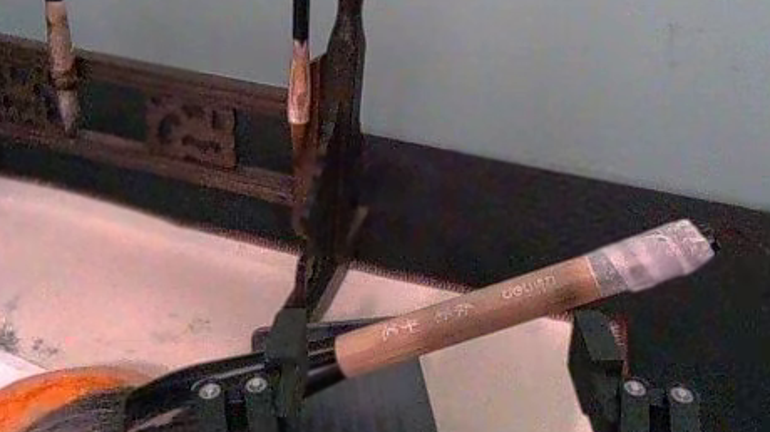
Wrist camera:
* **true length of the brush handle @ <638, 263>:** 11 cm
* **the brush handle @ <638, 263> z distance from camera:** 19 cm
